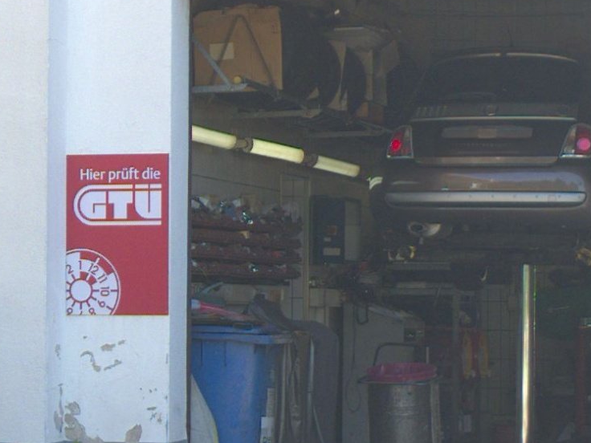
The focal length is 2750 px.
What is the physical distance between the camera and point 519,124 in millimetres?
17511

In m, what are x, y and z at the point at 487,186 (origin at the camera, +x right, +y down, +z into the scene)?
(1.20, -0.22, 17.40)

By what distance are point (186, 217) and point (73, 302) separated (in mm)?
795

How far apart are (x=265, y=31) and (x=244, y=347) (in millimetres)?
2078

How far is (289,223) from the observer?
722 inches

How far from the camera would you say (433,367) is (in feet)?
59.8

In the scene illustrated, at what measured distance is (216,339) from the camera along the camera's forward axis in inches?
626

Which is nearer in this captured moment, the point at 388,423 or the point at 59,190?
the point at 59,190

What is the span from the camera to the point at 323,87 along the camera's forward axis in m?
17.2

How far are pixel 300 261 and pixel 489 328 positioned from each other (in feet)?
12.8

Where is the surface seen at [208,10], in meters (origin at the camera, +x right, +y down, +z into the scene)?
(-0.49, -1.19, 15.59)

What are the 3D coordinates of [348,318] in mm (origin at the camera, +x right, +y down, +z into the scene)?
(394, 711, 20360)

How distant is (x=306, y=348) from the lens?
16.3m

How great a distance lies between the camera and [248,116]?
1779 centimetres

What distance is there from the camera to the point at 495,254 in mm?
19882

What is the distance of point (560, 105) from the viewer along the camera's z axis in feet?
57.4

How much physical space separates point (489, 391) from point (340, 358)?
4.93 metres

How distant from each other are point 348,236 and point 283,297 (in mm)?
1961

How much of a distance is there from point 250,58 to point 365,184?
171 inches
